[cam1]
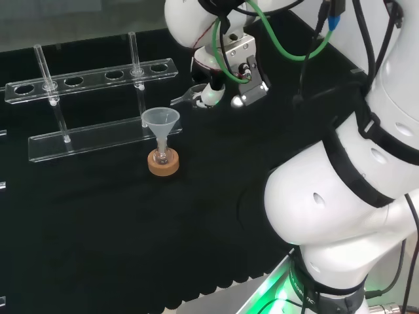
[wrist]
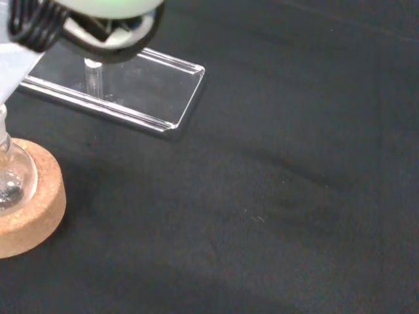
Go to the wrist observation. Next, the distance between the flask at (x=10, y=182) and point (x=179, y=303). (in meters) ~0.130 meters
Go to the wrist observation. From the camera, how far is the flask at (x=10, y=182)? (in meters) ~0.248 meters
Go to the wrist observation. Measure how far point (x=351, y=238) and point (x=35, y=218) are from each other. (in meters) ~0.230 meters
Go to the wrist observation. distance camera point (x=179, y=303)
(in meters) ~0.258 meters
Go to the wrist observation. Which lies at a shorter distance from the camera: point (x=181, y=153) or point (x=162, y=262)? Point (x=162, y=262)
